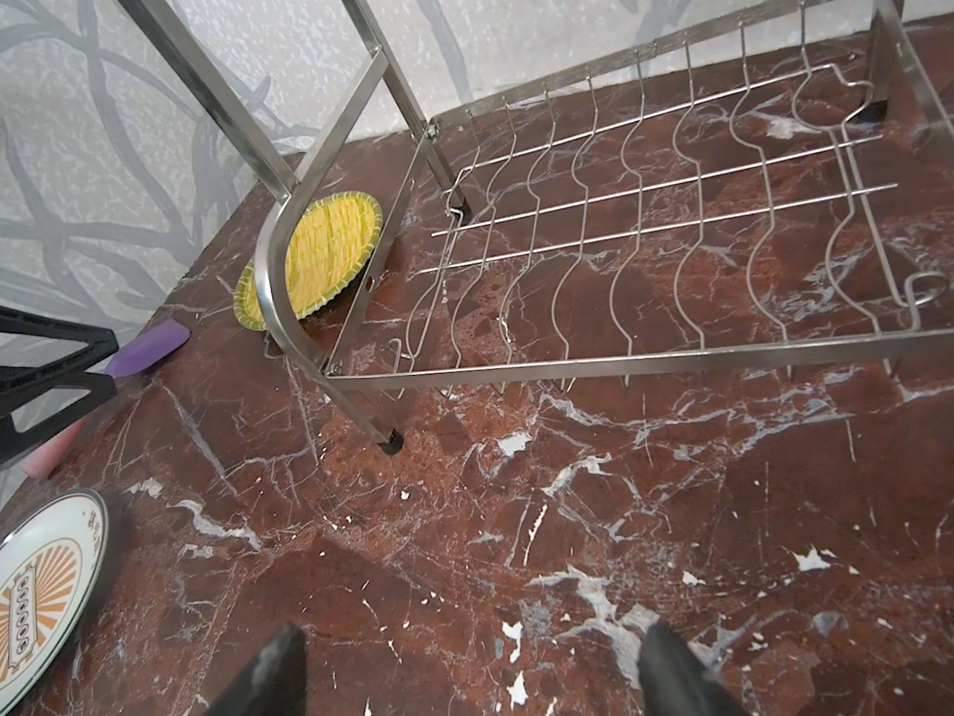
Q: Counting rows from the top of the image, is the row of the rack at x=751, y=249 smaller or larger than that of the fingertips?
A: smaller
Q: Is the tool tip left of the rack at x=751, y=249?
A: yep
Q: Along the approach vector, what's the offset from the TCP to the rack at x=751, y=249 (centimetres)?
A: 25.5 centimetres
